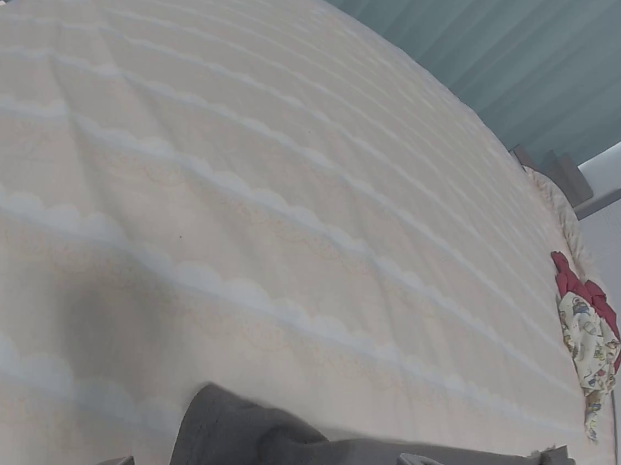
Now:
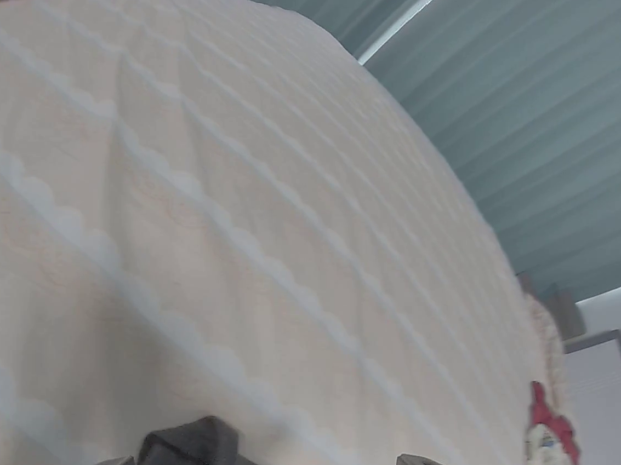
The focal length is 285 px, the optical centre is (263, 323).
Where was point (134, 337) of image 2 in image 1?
[159, 294]
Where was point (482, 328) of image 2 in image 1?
[486, 207]
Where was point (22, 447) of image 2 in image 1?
[93, 423]
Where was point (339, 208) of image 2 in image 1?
[309, 125]
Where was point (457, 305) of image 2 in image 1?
[455, 189]
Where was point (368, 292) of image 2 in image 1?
[361, 196]
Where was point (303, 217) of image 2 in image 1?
[277, 142]
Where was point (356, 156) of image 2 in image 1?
[311, 71]
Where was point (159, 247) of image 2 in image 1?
[153, 211]
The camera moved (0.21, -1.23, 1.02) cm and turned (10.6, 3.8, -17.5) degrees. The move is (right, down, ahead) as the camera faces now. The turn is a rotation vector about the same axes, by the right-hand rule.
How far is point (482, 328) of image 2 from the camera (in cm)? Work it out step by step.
Same point in image 1: (486, 207)
Lens distortion: too large to triangulate
Estimated depth: about 43.5 cm
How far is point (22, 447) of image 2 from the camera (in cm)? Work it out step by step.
Same point in image 1: (93, 423)
Lens distortion: too large to triangulate
Estimated depth: about 8.8 cm
